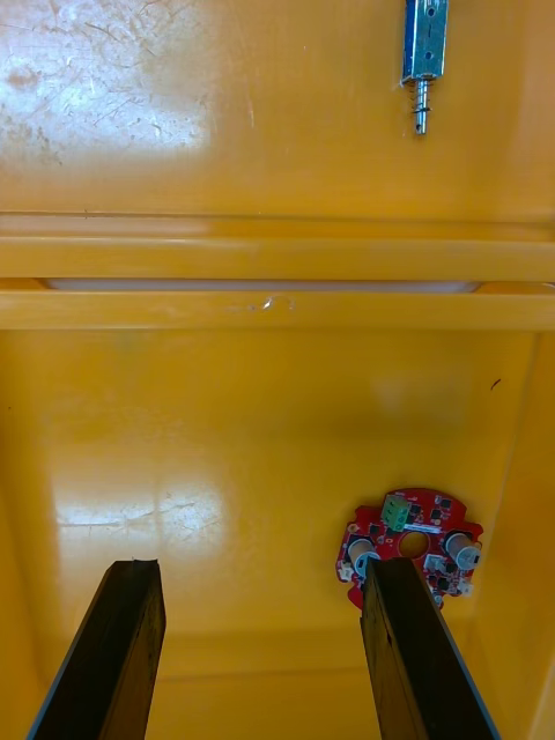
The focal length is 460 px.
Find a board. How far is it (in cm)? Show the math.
Location: (409, 542)
Edge pixels: (340, 549), (480, 547)
Apparent span = √((480 - 340)² + (549 - 547)²) = 140 px
True span ≈ 8.6 cm
Depth = focal length · true span / apparent span = 460 · 8.6 / 140 = 28.3 cm
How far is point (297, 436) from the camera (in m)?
0.26
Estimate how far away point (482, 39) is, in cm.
20.0
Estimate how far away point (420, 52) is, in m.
0.19
